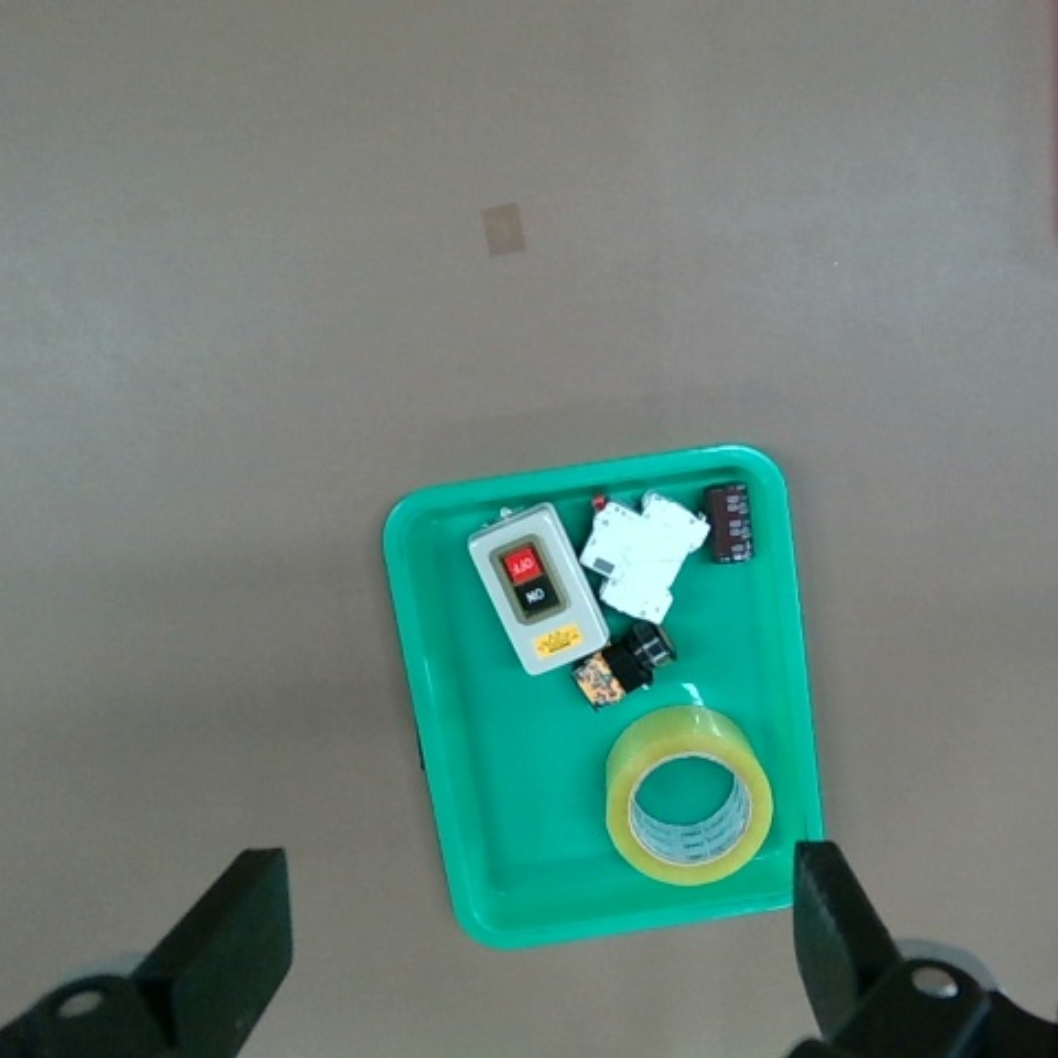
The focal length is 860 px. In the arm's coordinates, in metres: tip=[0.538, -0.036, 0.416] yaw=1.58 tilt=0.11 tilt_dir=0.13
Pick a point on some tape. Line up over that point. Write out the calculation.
Tape: pixel (677, 854)
Spot straight below the gripper: (575, 514)
Gap right in the picture ≈ 0.063 m
Gap up in the picture ≈ -0.231 m
Picture right, in the arm's axes = (cos(yaw), sin(yaw)) = (cos(1.58), sin(1.58)) = (-0.009, 1.000)
Picture up, in the arm's axes = (-sin(yaw), cos(yaw)) = (-1.000, -0.009)
Move = gap right × picture right + gap up × picture up = 0.063 × (-0.009, 1.000) + (-0.231) × (-1.000, -0.009) = (0.230, 0.065) m
New position = tip + move = (0.538, -0.036) + (0.230, 0.065) = (0.768, 0.029) m
Length of the move = √(0.230² + 0.065²) = 0.239 m
Lined up before moving (within 0.02 m)? 0.239 ≥ 0.02, so no
